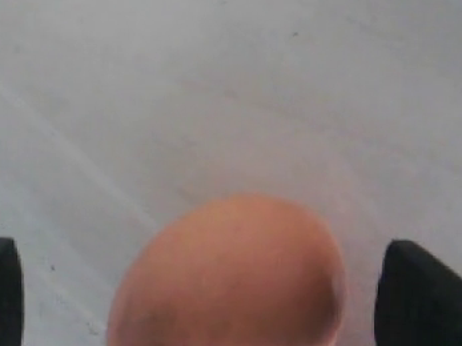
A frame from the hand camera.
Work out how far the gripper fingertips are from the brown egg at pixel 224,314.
Around 0.6 cm, I'd say.

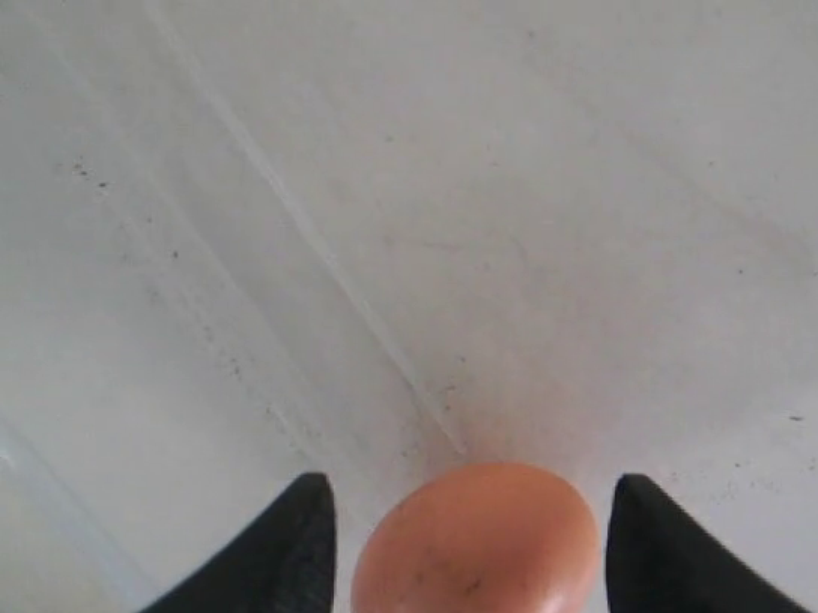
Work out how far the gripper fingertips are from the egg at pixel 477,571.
Around 2.4 cm, I'd say.

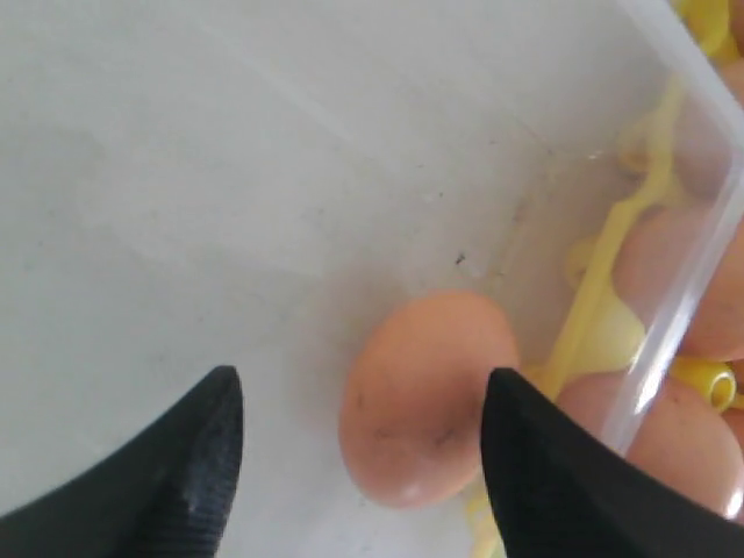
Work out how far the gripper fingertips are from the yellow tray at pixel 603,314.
Around 7.3 cm, I'd say.

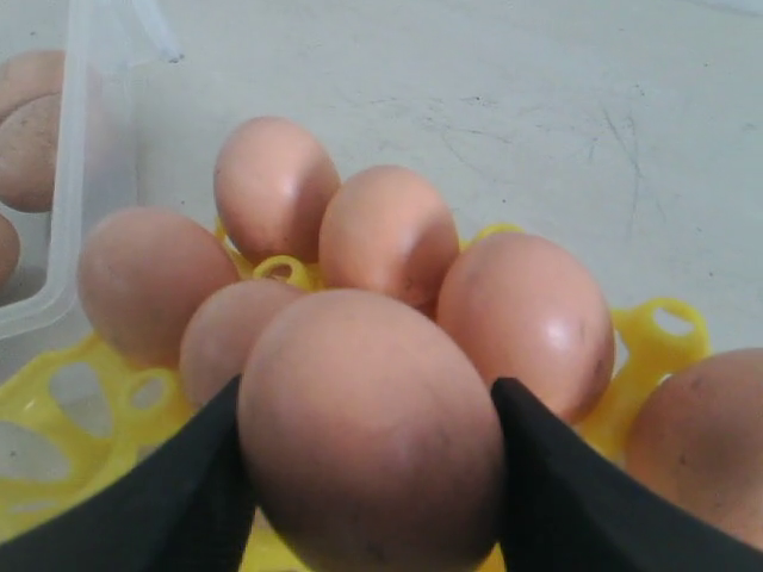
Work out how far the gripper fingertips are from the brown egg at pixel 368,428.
Around 4.1 cm, I'd say.

